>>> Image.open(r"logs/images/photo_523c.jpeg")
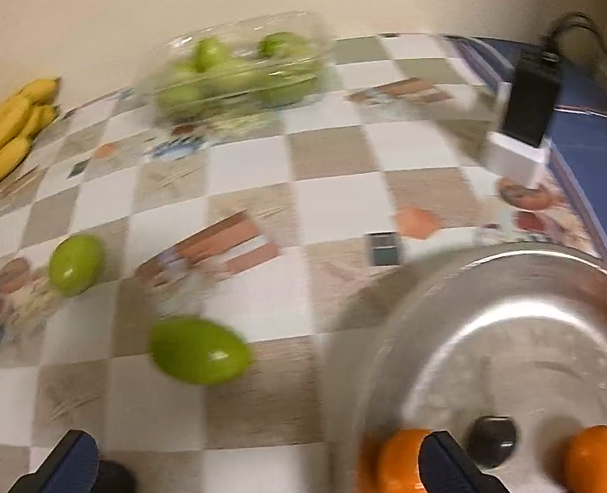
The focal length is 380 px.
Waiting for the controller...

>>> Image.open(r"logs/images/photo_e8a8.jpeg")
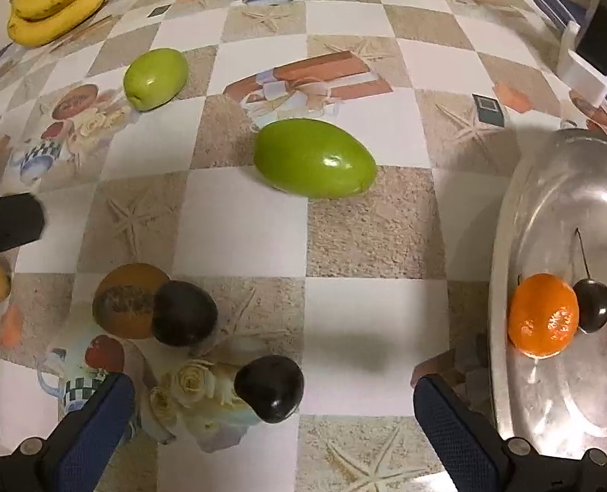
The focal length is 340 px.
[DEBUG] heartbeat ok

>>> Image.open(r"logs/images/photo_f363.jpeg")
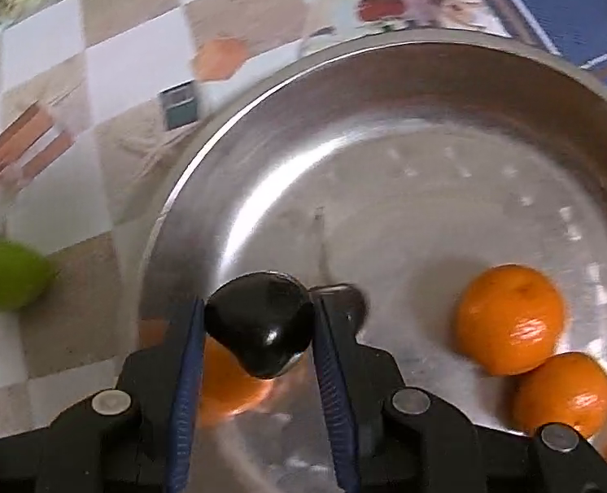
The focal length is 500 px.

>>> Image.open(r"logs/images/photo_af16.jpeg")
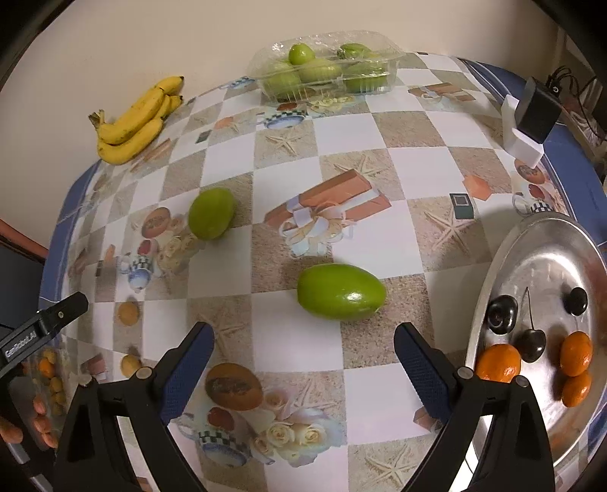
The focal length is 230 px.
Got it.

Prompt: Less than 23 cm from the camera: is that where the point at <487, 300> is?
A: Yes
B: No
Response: A

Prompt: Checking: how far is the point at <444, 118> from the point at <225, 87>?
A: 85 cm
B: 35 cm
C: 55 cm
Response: B

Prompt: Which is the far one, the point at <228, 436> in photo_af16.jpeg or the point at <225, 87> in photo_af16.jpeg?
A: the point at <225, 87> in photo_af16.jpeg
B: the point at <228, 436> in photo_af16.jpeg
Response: A

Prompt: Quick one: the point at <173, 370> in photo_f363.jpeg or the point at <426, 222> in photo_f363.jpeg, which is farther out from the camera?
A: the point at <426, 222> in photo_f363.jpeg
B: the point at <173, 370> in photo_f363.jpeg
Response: A

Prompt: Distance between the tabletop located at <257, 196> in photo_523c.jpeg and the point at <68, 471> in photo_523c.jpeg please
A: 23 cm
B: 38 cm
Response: A

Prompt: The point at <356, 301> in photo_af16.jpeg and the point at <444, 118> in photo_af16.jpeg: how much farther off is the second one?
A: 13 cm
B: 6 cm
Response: B

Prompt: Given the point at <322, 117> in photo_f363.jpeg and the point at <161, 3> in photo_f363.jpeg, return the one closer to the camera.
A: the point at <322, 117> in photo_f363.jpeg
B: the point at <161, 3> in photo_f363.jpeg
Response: A

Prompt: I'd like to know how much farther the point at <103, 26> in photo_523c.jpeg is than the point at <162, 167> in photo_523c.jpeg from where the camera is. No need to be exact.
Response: 6 cm

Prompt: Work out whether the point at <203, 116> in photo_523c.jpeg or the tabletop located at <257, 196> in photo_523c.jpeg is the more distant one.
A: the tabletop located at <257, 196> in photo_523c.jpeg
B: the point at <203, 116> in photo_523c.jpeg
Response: B

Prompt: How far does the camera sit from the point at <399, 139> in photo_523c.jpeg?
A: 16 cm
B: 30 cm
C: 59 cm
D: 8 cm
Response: B

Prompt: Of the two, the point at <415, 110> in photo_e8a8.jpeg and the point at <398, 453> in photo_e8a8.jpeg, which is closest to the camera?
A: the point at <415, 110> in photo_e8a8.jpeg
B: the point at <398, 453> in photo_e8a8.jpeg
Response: B

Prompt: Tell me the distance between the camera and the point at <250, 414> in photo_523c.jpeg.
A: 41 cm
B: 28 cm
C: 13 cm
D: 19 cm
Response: D

